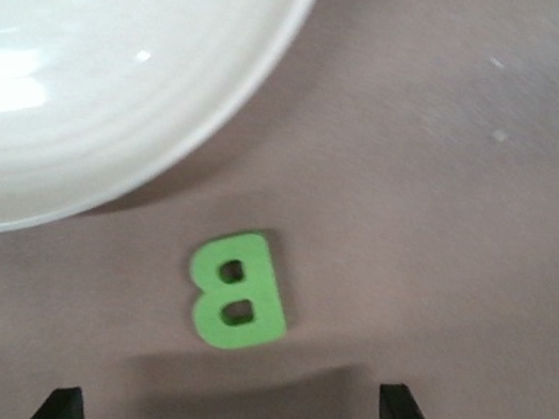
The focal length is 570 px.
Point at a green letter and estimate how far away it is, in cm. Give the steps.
Location: (238, 309)
Opposite edges: (221, 239), (245, 347)
Apparent size = √((245 − 221)² + (347 − 239)²) = 111 px
Actual size ≈ 3.2 cm
Distance from the camera = focal length × actual size / apparent size = 570 × 3.2 / 111 = 16.4 cm
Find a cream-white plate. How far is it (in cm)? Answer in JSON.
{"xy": [37, 19], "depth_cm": 15.7}
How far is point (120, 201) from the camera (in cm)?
16.3
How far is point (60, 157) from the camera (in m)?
0.15
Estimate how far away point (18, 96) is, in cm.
15.7
